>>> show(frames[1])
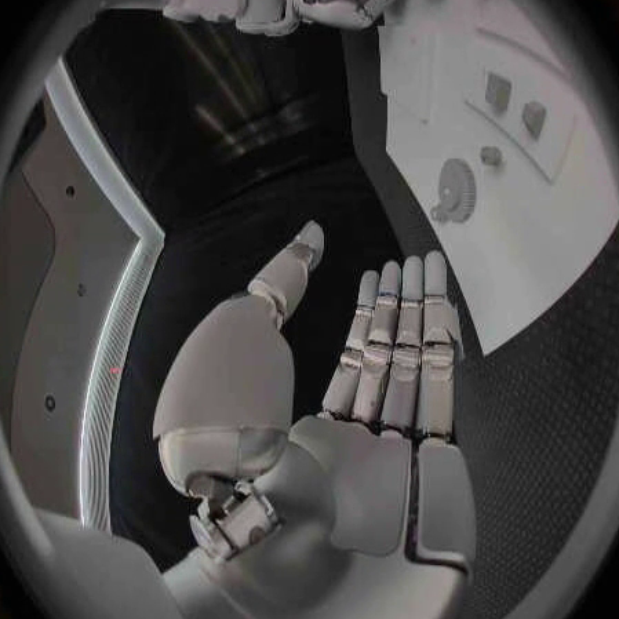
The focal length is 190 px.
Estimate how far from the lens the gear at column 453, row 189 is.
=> 156 millimetres.
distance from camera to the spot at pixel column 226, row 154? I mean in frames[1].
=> 1078 millimetres.
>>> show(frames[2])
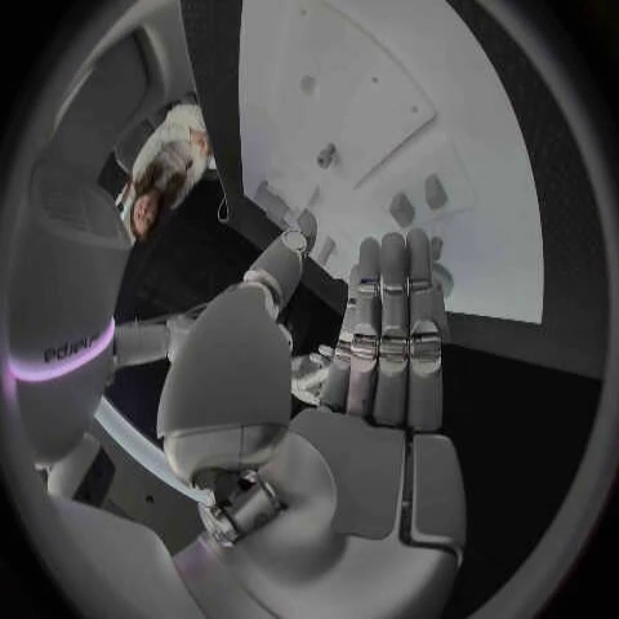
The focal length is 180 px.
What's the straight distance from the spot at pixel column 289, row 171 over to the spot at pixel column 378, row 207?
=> 116 millimetres.
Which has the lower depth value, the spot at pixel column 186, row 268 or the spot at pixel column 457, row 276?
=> The spot at pixel column 457, row 276.
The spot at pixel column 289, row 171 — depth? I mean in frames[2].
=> 194 millimetres.
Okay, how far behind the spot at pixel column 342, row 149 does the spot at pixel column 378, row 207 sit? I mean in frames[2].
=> 36 millimetres.
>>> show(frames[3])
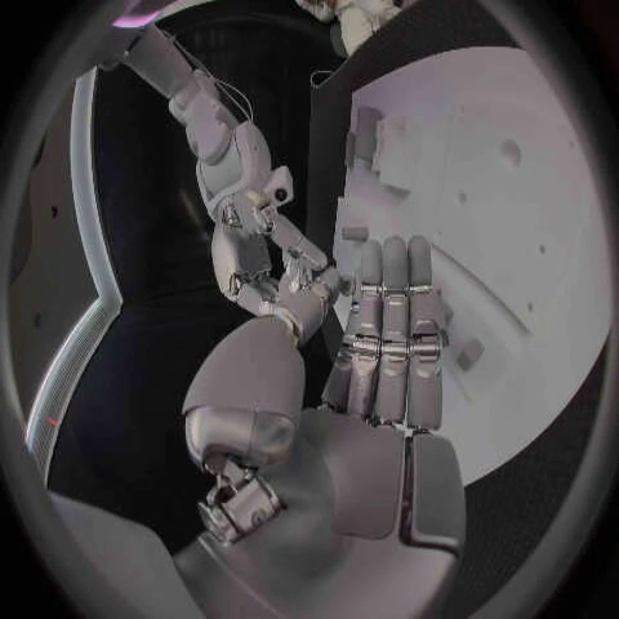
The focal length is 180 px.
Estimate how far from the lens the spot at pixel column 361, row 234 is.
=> 227 millimetres.
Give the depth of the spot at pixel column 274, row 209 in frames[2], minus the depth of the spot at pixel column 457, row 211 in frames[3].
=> 149 millimetres.
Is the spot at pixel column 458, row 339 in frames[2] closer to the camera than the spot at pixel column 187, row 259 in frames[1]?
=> Yes.
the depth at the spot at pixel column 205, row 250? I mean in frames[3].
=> 1165 millimetres.
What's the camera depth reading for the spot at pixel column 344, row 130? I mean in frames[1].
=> 1058 millimetres.
